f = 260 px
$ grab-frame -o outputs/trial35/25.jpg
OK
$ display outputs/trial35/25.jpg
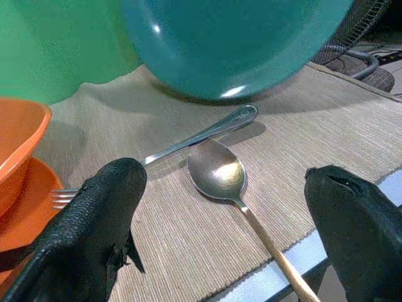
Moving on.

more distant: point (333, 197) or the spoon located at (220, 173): the spoon located at (220, 173)
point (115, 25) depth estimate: 0.323 meters
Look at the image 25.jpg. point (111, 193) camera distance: 0.073 meters
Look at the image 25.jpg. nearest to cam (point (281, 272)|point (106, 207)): point (106, 207)
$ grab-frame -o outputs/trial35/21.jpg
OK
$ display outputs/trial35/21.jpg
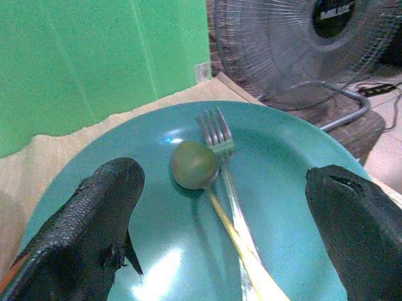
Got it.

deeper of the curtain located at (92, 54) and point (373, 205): the curtain located at (92, 54)
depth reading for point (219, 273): 0.163 meters
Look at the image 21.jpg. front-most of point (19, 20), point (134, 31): point (19, 20)
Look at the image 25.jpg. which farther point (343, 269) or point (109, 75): point (109, 75)
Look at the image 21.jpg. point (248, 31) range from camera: 0.481 meters
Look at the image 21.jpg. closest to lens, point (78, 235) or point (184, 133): point (78, 235)
